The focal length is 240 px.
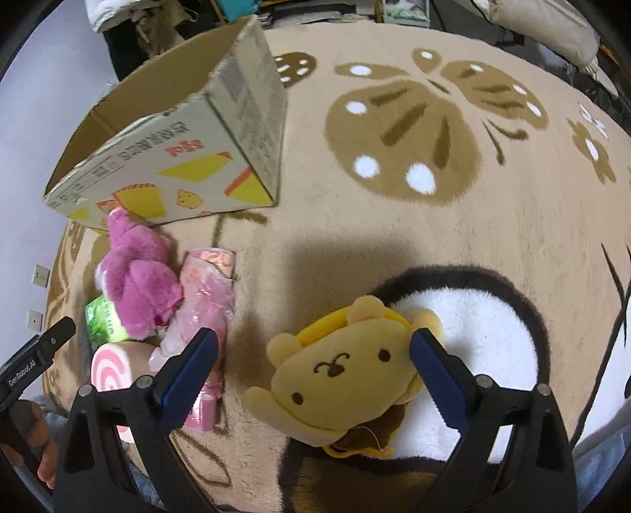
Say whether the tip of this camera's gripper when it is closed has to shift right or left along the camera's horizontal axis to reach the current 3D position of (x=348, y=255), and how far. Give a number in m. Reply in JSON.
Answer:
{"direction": "right", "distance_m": 0.022}

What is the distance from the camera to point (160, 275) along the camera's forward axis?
14.1 cm

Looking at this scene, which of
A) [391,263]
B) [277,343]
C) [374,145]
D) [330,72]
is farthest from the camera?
[330,72]

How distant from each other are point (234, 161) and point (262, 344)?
120 millimetres

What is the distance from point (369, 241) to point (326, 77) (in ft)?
0.721

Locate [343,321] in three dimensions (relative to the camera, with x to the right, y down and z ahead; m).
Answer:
(0.016, 0.033, 0.133)

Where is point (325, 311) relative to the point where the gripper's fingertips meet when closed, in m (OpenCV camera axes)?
(0.006, -0.004, 0.029)

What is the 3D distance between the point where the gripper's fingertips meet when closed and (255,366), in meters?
0.059

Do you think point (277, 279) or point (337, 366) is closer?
point (337, 366)

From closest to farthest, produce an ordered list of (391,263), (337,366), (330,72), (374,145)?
(337,366) < (391,263) < (374,145) < (330,72)

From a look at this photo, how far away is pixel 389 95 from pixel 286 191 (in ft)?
0.522

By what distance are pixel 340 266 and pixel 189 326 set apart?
0.111 m

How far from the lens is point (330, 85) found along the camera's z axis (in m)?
0.225

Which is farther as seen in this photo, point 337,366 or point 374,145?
point 374,145

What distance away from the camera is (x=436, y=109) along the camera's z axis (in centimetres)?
19.1

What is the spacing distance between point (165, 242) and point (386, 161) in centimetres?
19.8

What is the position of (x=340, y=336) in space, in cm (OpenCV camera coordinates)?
(1.4, 3.8, 12.2)

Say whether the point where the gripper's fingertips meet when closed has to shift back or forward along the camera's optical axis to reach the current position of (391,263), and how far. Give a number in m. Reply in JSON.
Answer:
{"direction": "forward", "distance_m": 0.030}

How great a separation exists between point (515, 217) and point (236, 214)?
0.235 meters

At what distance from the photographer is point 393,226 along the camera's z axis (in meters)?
0.167

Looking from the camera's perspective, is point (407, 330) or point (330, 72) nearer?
point (407, 330)

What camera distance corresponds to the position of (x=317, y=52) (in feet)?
0.852

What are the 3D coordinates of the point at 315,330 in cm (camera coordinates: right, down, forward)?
(0.1, 3.9, 13.4)

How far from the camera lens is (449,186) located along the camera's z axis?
16.7 centimetres

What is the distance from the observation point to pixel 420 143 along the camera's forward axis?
18.3cm

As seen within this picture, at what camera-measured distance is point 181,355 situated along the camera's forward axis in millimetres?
81

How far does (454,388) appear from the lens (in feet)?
0.210
